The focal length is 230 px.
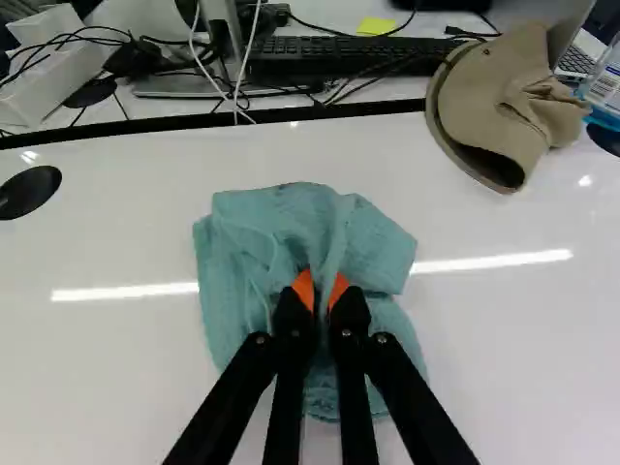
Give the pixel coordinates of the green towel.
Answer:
(292, 228)

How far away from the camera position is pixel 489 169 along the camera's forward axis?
0.291 m

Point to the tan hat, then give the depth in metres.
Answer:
[513,87], 0.331 metres

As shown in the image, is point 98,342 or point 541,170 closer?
point 98,342

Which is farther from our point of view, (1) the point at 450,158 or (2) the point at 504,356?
(1) the point at 450,158

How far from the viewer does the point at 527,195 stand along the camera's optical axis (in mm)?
274

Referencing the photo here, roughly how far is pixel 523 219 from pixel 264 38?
19.82 inches

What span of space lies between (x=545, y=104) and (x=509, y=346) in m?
0.320

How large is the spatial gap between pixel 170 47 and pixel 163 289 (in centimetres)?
49.3

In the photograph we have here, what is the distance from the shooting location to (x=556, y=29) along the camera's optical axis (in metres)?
0.350

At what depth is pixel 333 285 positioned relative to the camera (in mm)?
144

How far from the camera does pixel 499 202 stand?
26.8 cm

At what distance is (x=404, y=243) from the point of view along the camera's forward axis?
203mm

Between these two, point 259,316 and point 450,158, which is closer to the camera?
point 259,316

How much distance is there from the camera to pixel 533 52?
361 mm

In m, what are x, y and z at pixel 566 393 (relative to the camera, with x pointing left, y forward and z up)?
(-0.192, 0.170, -0.119)

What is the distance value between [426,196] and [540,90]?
24.9 centimetres

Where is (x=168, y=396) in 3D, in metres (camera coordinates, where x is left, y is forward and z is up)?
(0.112, 0.169, -0.116)

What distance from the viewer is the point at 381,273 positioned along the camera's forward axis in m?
0.185
